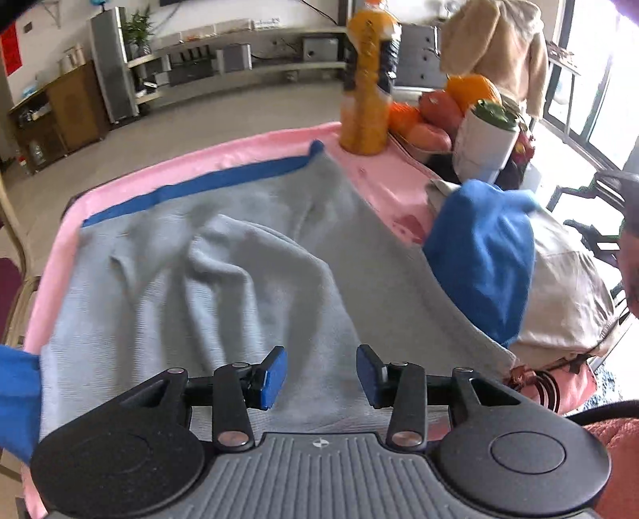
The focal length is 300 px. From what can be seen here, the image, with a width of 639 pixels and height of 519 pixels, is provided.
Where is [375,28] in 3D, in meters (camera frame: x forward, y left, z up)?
(0.306, -0.074, 0.360)

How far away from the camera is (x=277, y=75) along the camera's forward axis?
6.029 feet

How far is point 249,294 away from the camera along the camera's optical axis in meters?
0.281

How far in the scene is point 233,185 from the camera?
41.1 centimetres

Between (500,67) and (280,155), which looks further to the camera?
(500,67)

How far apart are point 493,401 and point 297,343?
199 millimetres

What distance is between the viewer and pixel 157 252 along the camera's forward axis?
12.72 inches

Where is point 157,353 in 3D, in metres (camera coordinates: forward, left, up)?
(0.245, 0.157, -0.068)

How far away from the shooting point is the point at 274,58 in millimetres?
1762

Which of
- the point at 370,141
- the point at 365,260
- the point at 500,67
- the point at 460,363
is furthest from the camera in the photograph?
the point at 500,67

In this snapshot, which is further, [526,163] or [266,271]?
[526,163]

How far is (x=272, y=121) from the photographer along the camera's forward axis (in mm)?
1445

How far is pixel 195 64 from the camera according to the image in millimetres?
1547

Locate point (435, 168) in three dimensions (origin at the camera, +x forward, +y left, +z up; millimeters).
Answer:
(452, -188, 190)

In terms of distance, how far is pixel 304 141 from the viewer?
1.670 feet

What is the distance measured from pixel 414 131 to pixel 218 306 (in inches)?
16.38

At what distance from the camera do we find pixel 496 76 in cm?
105.3

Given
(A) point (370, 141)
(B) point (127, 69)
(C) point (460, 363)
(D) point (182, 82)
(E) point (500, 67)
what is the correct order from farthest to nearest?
(D) point (182, 82), (B) point (127, 69), (E) point (500, 67), (A) point (370, 141), (C) point (460, 363)

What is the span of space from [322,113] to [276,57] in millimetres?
846

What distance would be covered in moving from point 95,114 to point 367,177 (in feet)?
7.032

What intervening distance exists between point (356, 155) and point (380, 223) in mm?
192

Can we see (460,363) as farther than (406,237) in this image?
No

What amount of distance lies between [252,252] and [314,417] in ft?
0.567
